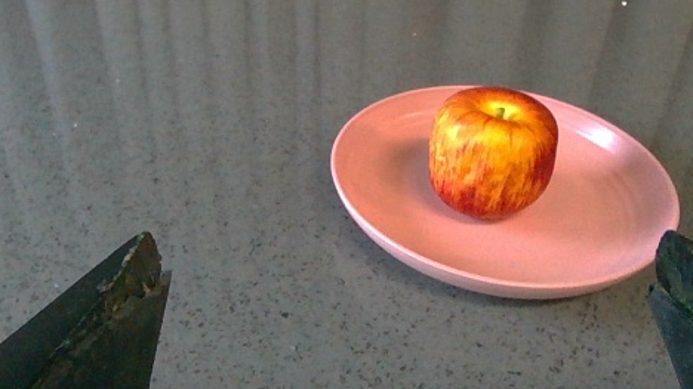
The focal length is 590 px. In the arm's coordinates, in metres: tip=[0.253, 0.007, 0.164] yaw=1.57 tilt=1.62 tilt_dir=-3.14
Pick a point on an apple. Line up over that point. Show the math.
Apple: pixel (493, 150)
Where the gripper would land: below the image
Offset right in the image ≈ 0.070 m
Offset up in the image ≈ 0.176 m
Image right, in the arm's axes = (cos(yaw), sin(yaw)) = (cos(1.57), sin(1.57)) = (0.001, 1.000)
Image up, in the arm's axes = (-sin(yaw), cos(yaw)) = (-1.000, 0.001)
Move = offset right * image right + offset up * image up = 0.070 * (0.001, 1.000) + 0.176 * (-1.000, 0.001) = (-0.176, 0.070) m
Target = tip + move = (0.253, 0.007) + (-0.176, 0.070) = (0.077, 0.077) m
Distance to move = sqrt((-0.176)^2 + 0.070^2) = 0.189 m
Lined up to begin with (within 0.02 m)? 0.189 >= 0.02, so no
